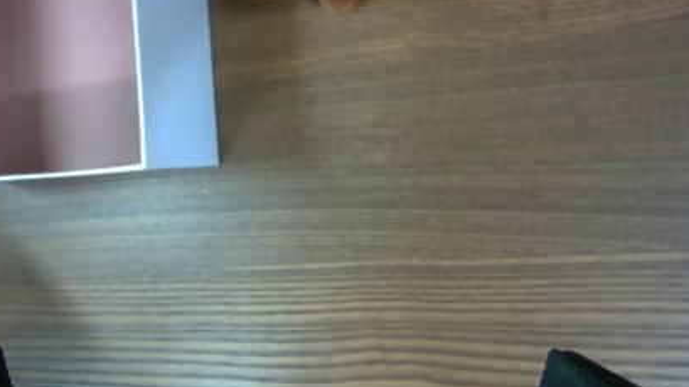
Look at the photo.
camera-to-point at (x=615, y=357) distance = 315 millimeters
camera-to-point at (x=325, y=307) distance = 344 millimeters
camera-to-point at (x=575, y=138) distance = 311 millimeters
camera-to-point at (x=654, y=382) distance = 313 millimeters
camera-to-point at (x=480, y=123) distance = 319 millimeters
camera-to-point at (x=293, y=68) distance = 337 millimeters
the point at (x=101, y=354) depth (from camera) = 378 millimeters
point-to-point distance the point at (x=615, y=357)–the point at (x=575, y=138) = 119 millimeters
